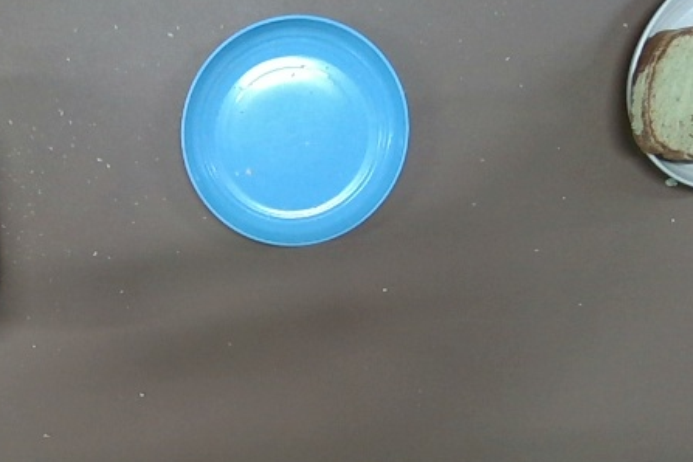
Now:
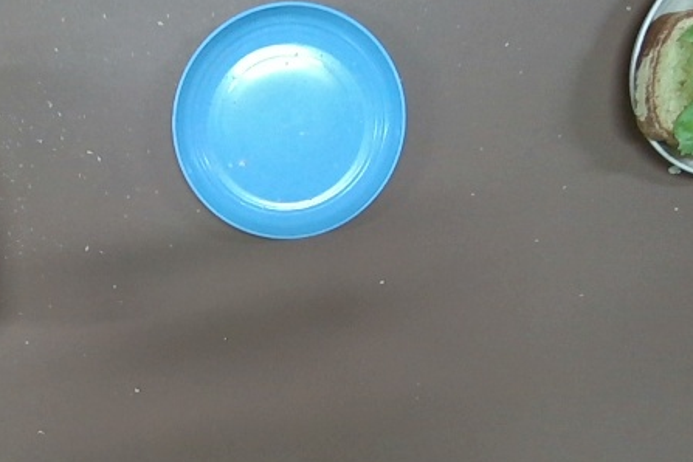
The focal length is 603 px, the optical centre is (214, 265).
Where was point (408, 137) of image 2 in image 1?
[411, 148]
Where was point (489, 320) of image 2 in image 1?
[489, 328]
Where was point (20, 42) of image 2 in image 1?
[33, 52]
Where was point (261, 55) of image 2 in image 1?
[268, 66]
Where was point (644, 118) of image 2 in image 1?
[640, 132]
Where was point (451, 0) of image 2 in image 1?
[454, 16]
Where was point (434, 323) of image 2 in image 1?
[436, 331]
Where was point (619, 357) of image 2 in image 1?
[617, 366]
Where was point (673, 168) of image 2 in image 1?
[670, 180]
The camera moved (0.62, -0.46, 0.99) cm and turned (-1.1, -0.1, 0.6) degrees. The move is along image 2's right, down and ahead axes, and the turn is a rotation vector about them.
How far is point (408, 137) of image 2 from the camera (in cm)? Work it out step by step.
Match in image 1: (411, 148)
Lens distortion: small
Corrected for the turn = (411, 148) rotated by (1.1, 0.1, -0.6) degrees = (412, 134)
Shift in x = 412 - 408 = 4 px, too small to triangulate
Estimated depth ~ 53.8 cm
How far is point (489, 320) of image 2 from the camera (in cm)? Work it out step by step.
Match in image 1: (489, 328)
Lens distortion: small
Corrected for the turn = (489, 328) rotated by (1.1, 0.1, -0.6) degrees = (490, 313)
Shift in y = 313 - 320 = -7 px, too small to triangulate
Estimated depth ~ 58.4 cm
